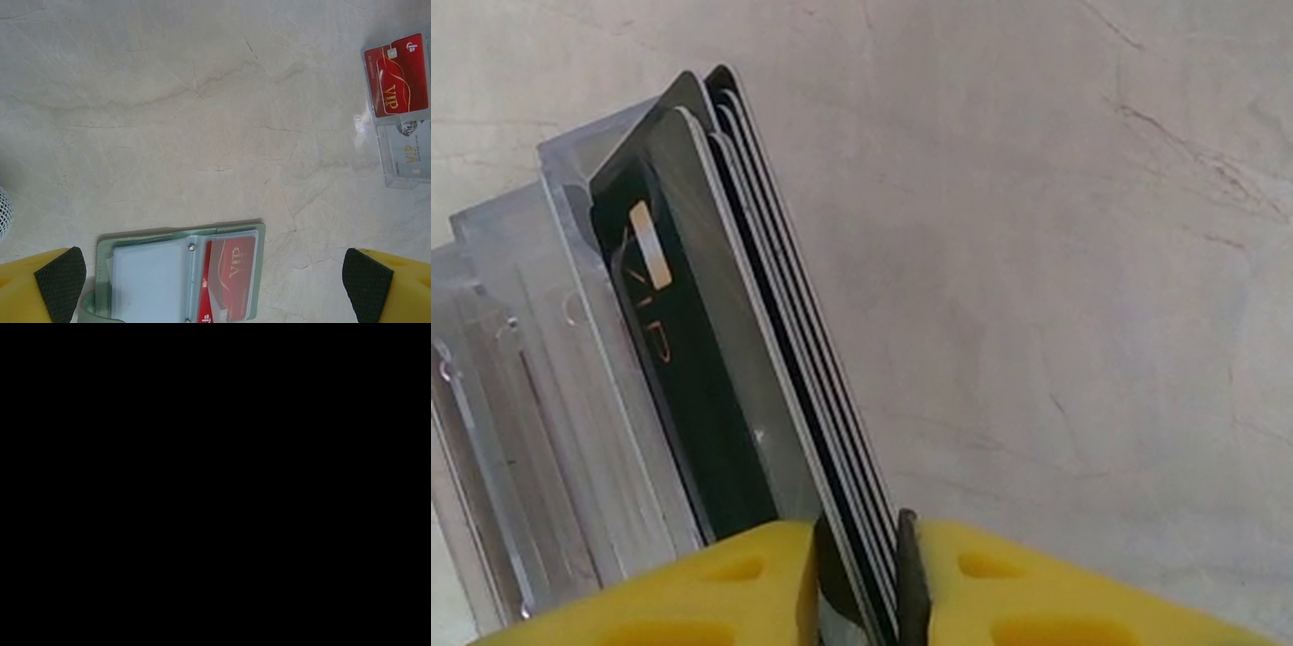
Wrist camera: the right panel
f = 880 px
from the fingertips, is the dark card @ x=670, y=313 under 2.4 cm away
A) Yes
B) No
B) No
